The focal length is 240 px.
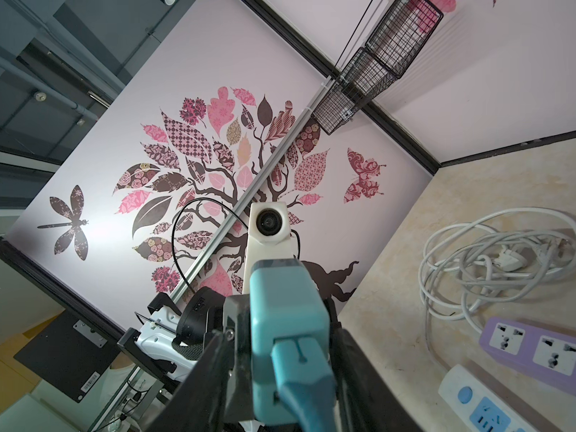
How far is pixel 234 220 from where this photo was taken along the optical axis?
758 millimetres

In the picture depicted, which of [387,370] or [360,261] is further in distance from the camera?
[360,261]

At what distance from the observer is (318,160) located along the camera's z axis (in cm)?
81.4

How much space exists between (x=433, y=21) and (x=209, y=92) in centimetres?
61.3

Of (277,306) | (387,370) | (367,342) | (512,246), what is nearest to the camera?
(277,306)

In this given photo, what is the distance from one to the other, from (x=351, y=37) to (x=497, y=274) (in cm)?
61.4

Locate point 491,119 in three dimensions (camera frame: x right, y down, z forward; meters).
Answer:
(0.490, -0.219, 0.593)

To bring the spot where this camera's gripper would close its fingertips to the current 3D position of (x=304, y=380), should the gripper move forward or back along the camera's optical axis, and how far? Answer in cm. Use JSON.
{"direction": "back", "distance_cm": 3.0}

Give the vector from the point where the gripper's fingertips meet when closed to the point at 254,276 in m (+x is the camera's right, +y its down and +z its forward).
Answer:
(-0.010, -0.023, 0.004)

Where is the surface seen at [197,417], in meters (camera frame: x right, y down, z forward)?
(-0.023, 0.047, 0.063)

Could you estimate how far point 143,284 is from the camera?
75.4 cm

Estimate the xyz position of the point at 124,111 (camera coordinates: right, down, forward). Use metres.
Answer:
(-0.510, -0.306, 0.724)

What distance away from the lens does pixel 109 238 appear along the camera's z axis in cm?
73.5

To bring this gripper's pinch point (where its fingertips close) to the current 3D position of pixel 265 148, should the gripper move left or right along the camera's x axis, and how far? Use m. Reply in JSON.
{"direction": "left", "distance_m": 0.071}

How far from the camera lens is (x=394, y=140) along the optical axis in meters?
0.838

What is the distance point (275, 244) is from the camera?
0.664ft

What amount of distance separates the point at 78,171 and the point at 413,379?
0.985 m

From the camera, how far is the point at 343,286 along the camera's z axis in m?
0.839

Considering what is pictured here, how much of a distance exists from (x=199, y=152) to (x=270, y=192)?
256 millimetres

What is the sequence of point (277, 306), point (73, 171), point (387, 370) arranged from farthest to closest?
point (73, 171)
point (387, 370)
point (277, 306)

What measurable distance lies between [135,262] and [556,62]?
3.526ft

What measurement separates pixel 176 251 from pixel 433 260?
28.19 inches

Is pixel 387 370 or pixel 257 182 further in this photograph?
pixel 257 182

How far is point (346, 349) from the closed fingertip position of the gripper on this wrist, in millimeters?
28

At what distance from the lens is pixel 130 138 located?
0.731 m

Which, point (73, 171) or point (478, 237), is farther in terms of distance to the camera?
point (73, 171)

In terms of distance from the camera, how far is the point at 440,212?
2.153 feet
